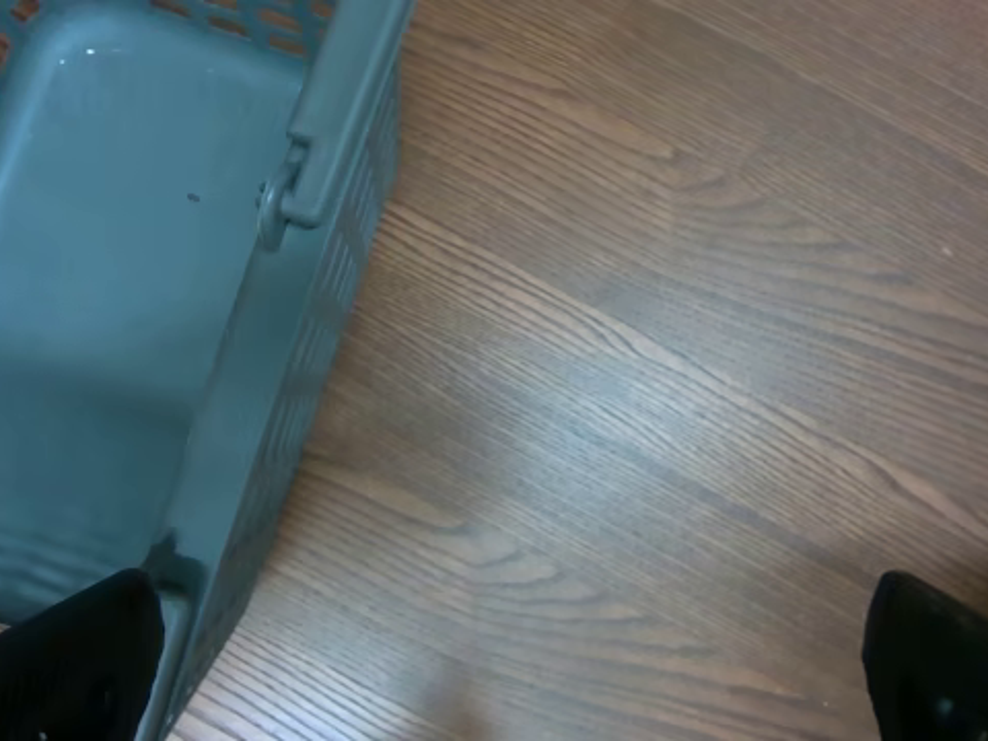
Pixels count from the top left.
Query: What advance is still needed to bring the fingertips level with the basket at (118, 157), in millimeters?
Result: approx. 358 mm
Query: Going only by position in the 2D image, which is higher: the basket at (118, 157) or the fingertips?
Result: the basket at (118, 157)
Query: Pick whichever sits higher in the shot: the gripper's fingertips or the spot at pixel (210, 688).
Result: the gripper's fingertips
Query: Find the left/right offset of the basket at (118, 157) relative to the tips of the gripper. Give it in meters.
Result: left: 0.239 m
